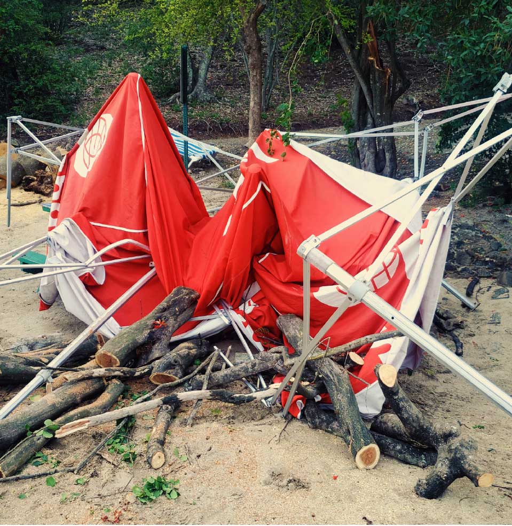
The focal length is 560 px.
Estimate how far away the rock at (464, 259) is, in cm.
684.4
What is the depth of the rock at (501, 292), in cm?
612.1
